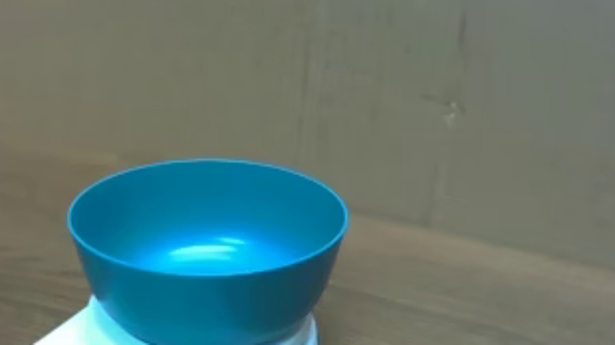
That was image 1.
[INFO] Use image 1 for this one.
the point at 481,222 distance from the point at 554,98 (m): 0.133
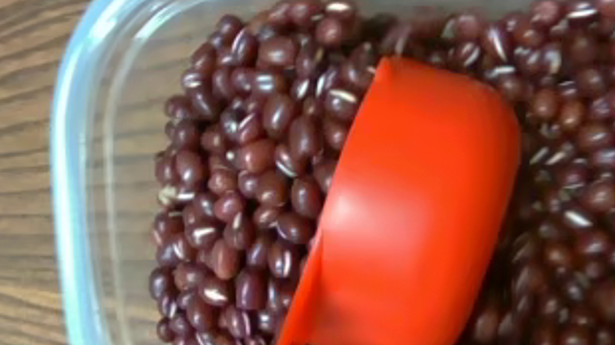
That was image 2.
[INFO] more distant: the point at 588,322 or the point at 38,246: point at 38,246
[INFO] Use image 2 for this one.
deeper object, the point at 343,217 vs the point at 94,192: point at 94,192
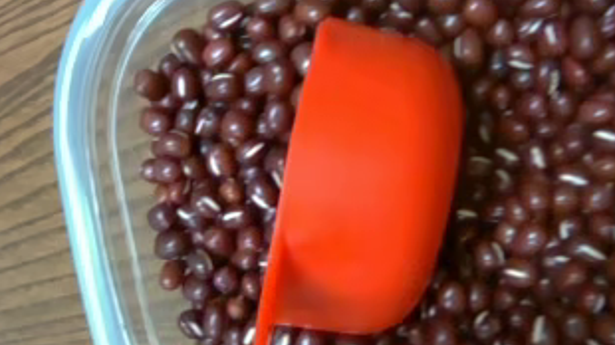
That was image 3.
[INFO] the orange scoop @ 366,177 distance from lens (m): 0.111
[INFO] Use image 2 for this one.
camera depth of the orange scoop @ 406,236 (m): 0.111
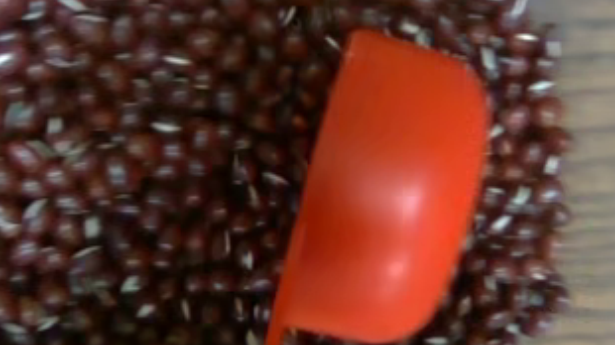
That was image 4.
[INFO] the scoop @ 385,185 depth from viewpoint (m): 0.117
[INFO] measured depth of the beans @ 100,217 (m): 0.136
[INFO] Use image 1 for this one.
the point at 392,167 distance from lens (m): 0.650
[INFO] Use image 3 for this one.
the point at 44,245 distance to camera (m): 0.249
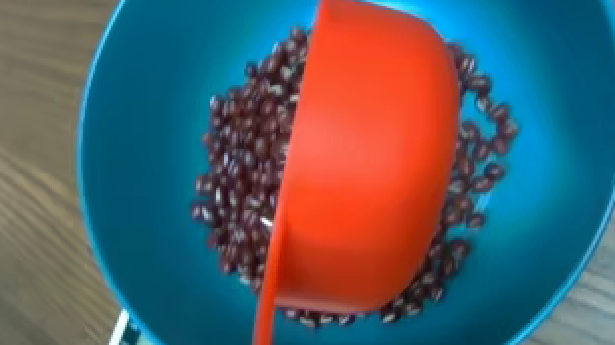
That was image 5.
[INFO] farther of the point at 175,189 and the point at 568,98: point at 175,189
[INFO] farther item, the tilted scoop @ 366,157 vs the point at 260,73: point at 260,73
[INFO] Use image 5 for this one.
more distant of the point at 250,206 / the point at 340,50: point at 250,206
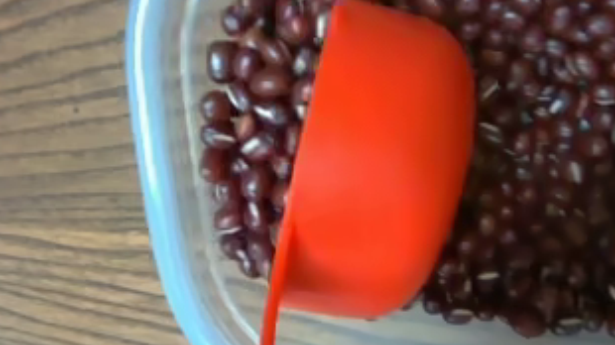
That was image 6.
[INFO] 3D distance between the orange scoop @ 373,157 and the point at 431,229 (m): 0.018
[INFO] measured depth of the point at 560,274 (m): 0.147
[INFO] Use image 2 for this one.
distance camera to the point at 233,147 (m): 0.138
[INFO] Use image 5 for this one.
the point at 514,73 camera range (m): 0.228
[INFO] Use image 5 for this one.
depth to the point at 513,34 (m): 0.225
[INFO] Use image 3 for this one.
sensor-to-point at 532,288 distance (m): 0.128
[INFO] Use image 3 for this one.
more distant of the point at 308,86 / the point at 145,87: point at 145,87
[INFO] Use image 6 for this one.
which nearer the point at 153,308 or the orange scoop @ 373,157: orange scoop @ 373,157
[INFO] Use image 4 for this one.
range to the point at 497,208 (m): 0.153
